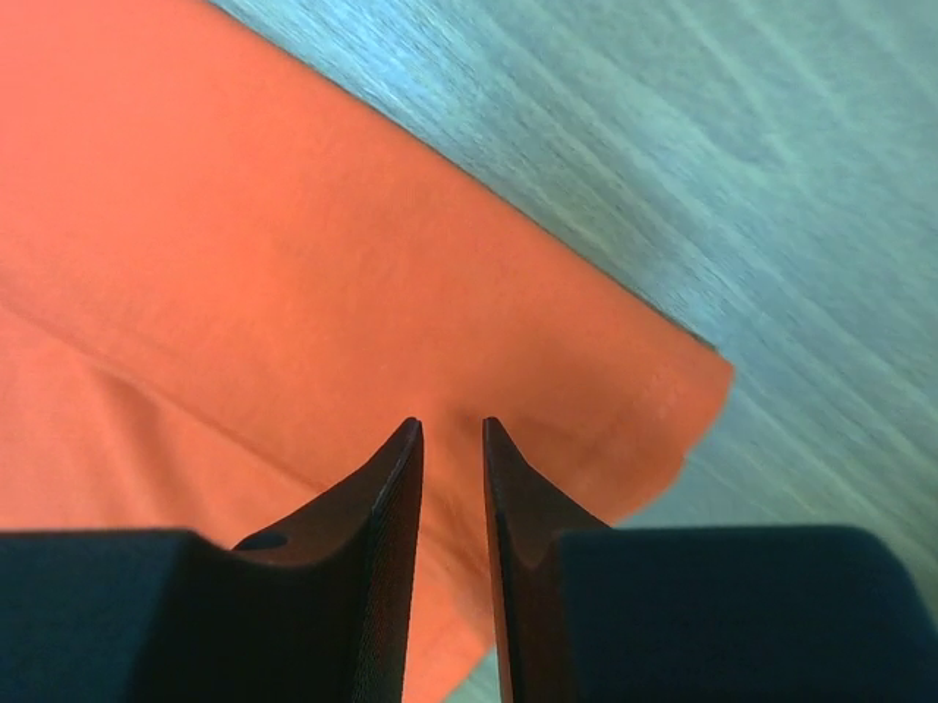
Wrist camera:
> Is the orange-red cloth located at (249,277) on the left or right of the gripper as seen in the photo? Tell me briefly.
Going by the photo, left.
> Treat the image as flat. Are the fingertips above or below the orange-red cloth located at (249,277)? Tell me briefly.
In the image, the fingertips are below the orange-red cloth located at (249,277).
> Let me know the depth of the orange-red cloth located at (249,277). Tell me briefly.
16.6 centimetres.
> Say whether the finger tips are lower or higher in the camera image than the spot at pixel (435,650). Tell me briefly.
In the camera image, the finger tips appear higher than the spot at pixel (435,650).
